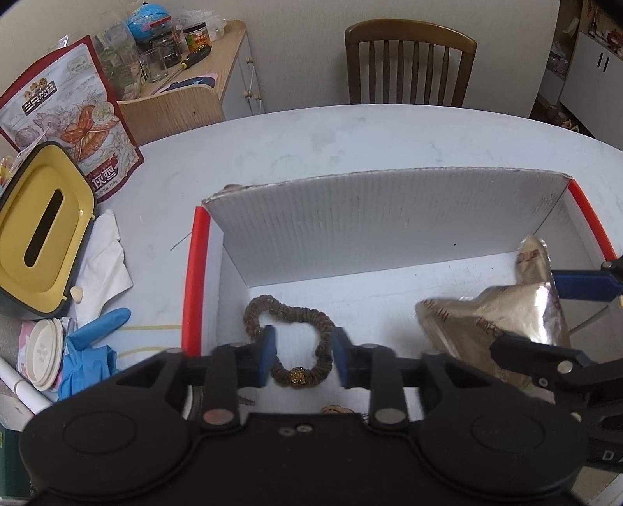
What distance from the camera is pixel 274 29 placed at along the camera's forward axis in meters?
0.707

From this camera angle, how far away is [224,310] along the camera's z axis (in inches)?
6.74

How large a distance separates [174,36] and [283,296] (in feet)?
2.394

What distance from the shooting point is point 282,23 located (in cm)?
69.0

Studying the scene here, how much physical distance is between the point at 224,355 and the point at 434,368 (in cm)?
7.0

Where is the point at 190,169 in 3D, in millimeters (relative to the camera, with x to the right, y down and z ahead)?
(-151, -126, 343)

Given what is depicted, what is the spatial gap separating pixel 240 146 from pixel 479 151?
321 mm

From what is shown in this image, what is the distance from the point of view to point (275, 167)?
0.324m

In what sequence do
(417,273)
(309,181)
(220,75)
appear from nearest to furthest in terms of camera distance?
1. (309,181)
2. (417,273)
3. (220,75)

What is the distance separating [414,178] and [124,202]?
1.162 feet

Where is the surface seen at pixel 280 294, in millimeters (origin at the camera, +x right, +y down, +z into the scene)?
(-21, 24, 241)

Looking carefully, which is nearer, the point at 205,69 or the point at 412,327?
the point at 412,327

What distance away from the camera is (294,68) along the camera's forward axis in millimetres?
845

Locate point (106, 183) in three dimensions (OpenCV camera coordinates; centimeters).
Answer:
(-27.8, -11.5, 32.5)

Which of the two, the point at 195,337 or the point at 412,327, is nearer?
the point at 195,337

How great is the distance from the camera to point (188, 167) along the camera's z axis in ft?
1.131

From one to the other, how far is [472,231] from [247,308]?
0.188 m

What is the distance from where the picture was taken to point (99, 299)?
25.2cm

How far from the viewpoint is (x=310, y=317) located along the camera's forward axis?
22.0cm

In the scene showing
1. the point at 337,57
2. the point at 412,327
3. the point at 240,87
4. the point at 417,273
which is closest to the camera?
the point at 412,327

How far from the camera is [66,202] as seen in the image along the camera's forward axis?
0.253 metres

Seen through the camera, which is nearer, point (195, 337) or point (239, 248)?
point (195, 337)

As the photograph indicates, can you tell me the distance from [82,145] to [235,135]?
0.216 metres
